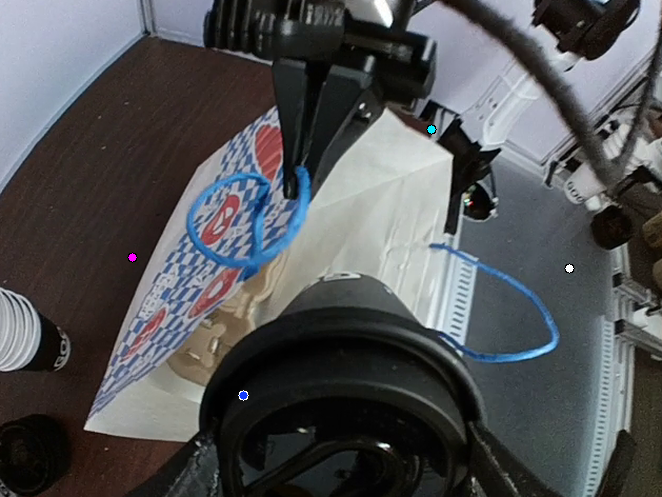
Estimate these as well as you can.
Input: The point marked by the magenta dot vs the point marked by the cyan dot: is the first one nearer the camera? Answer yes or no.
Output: Yes
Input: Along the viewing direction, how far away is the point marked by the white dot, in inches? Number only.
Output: 23.4
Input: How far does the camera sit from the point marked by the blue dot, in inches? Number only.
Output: 3.1
